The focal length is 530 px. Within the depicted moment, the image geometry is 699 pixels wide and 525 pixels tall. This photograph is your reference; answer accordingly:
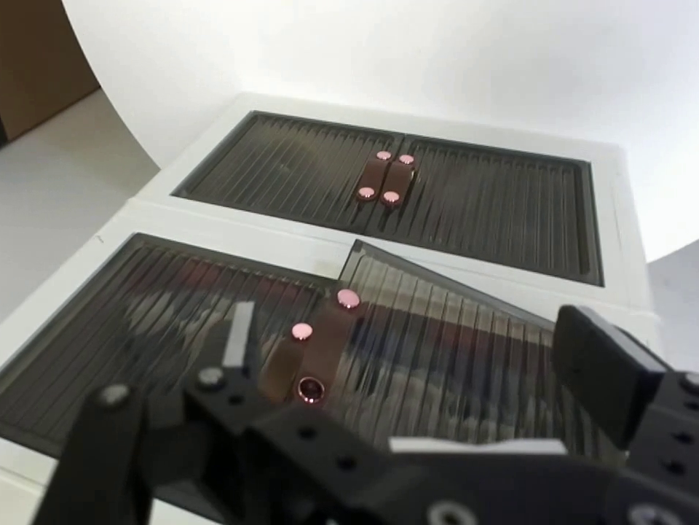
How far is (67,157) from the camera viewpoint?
1166 mm

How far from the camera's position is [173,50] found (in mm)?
711

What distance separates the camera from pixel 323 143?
0.601 meters

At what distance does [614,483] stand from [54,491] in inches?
3.41

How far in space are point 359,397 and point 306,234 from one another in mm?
166

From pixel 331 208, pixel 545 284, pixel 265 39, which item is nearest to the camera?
pixel 545 284

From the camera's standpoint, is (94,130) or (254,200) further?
(94,130)

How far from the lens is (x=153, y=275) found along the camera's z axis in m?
0.424

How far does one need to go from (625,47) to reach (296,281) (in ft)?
1.371

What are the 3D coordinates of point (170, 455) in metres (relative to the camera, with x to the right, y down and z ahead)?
(-0.037, 0.040, 0.109)

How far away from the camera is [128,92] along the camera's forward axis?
76.9cm

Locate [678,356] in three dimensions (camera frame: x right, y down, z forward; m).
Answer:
(0.500, 0.143, 0.860)

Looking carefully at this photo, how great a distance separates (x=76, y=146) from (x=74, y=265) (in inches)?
36.29

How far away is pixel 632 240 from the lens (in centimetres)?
48.4

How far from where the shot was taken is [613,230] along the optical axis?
49.3 centimetres

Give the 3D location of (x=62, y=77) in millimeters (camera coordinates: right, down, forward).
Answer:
(-723, -465, 1293)

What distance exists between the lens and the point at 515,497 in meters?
0.089

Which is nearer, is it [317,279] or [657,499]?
[657,499]

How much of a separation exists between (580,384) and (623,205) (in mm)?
427

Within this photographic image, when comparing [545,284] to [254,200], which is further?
[254,200]

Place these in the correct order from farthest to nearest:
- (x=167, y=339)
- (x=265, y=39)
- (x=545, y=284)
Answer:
(x=265, y=39)
(x=545, y=284)
(x=167, y=339)

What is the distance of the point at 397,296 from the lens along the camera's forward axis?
40.8cm

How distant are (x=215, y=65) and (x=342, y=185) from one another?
305 mm
